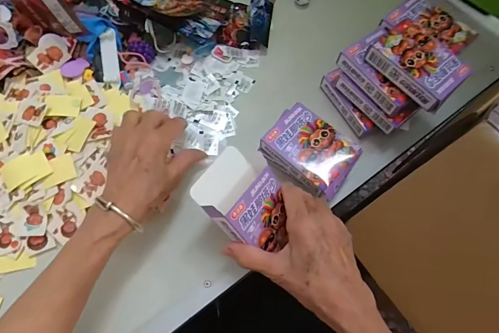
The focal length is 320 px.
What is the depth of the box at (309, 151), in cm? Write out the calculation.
Opposite edges: (272, 126), (344, 180)
Actual size: about 9.9 cm
Apparent size = sqrt((344 - 272)^2 + (180 - 126)^2) = 90 px
Distance from the camera = focal length * actual size / apparent size = 320 * 9.9 / 90 = 35.2 cm
